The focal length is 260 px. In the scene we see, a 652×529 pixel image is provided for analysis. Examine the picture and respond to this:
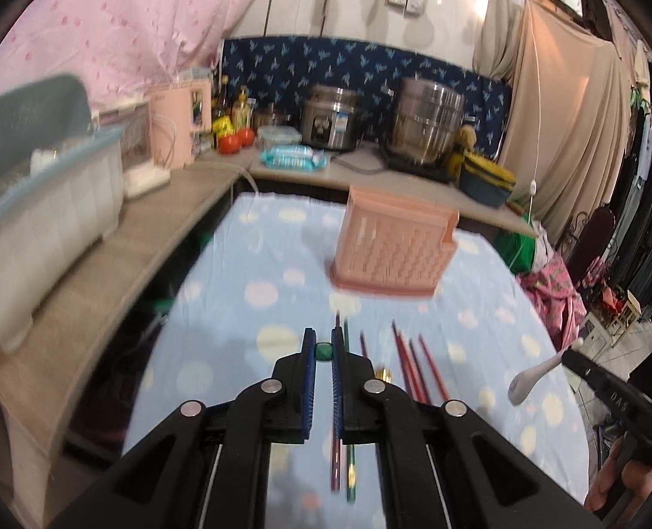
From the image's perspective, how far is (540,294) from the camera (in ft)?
2.859

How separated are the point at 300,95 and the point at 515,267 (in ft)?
4.161

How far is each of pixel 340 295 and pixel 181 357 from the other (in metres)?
0.243

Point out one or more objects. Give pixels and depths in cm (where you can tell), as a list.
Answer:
- white spoon [532, 375]
- grey-lidded bin [44, 190]
- pink perforated utensil basket [391, 250]: 36.8 cm

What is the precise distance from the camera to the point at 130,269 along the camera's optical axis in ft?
0.990

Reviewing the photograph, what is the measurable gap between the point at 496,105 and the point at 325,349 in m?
1.424

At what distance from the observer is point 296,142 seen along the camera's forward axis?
844 millimetres

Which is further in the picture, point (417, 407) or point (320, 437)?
point (320, 437)

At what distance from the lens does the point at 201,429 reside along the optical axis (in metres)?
0.058

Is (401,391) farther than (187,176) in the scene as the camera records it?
No

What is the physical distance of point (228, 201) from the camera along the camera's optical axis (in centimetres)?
62.0

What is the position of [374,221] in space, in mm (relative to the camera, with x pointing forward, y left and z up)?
(342, -64, 57)

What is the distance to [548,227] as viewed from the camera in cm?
109.4

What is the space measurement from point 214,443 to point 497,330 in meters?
0.477

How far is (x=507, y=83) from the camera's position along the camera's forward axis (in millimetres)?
859

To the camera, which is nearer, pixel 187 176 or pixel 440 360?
pixel 440 360

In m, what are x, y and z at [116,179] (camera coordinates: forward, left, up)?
(0.314, 0.345, 0.142)

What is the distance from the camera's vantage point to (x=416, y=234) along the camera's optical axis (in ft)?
1.160
